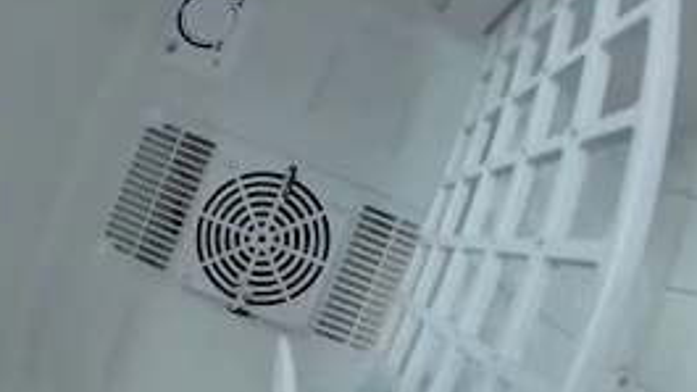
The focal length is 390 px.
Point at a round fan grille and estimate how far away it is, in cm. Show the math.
Position in the image: (264, 230)
Edges: (234, 180), (293, 298)
Size in the image = √((293 − 234)² + (298 − 180)²) = 132 px
True size ≈ 8.0 cm
Distance from the camera = focal length × true size / size in the image = 390 × 8.0 / 132 = 23.6 cm
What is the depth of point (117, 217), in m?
0.243
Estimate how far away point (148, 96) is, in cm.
24.4
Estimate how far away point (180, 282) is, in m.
0.243
